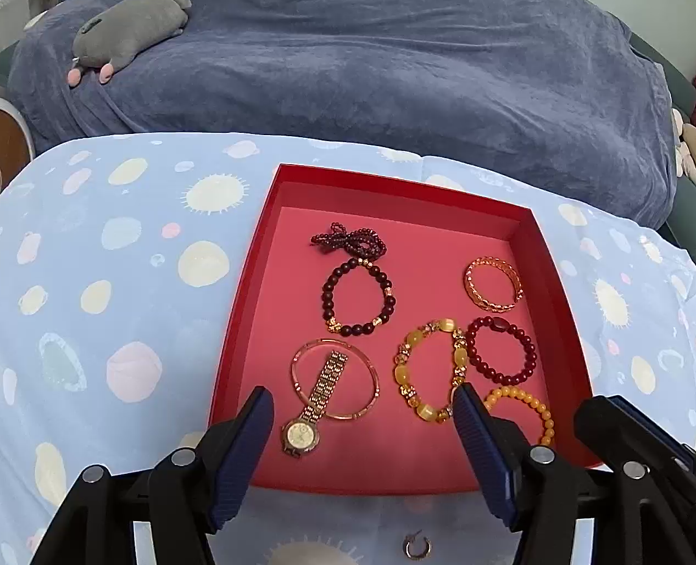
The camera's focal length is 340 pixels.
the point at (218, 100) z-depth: 68.3 cm.
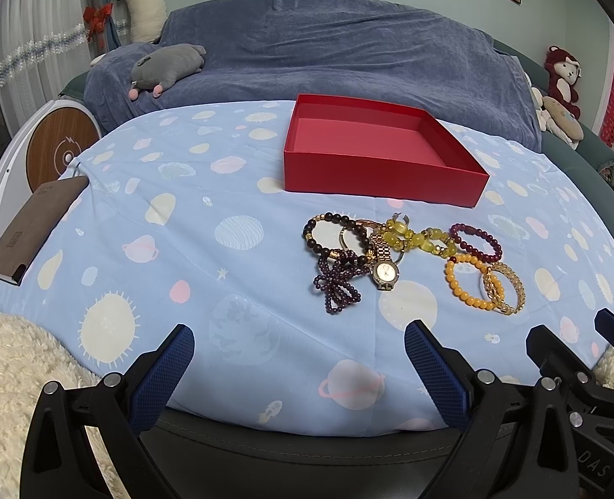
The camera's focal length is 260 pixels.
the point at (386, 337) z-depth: 17.0 cm.
